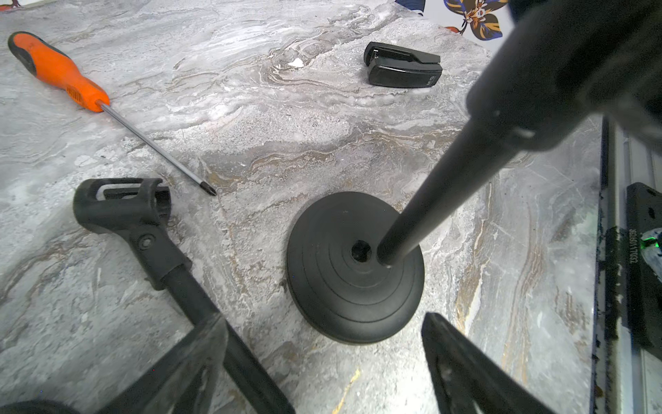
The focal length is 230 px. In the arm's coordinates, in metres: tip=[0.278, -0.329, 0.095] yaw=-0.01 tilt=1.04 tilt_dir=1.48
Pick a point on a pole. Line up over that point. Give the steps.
Pole: at (441, 190)
Where the gripper would land: (310, 337)
Gap right in the picture ≈ 0.035 m
Gap up in the picture ≈ 0.036 m
Picture right, in the arm's axes = (cos(yaw), sin(yaw)) = (cos(-0.01), sin(-0.01)) = (1.000, -0.010)
Picture up, in the arm's axes = (-sin(yaw), cos(yaw)) = (0.010, 1.000)
Move = gap right × picture right + gap up × picture up = 0.035 × (1.000, -0.010) + 0.036 × (0.010, 1.000) = (0.035, 0.036) m
New position = tip + move = (0.278, -0.329) + (0.035, 0.036) = (0.313, -0.293) m
Length of the move = √(0.035² + 0.036²) = 0.050 m
Lined up before moving (within 0.02 m)? 0.050 ≥ 0.02, so no
